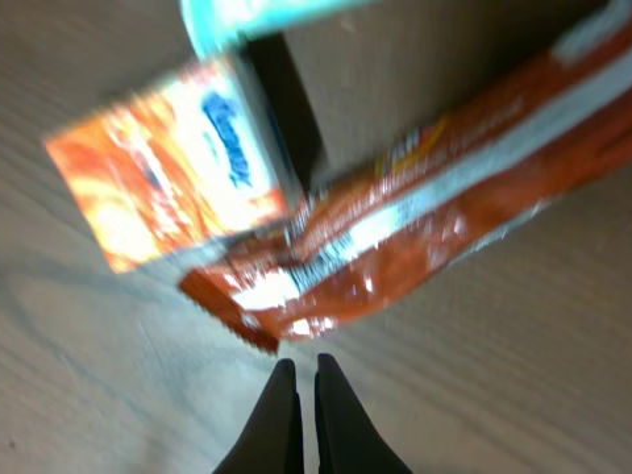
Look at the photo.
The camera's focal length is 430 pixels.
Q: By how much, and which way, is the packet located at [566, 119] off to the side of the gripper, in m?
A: right 0.083 meters
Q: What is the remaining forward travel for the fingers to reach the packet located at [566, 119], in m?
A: 0.062 meters
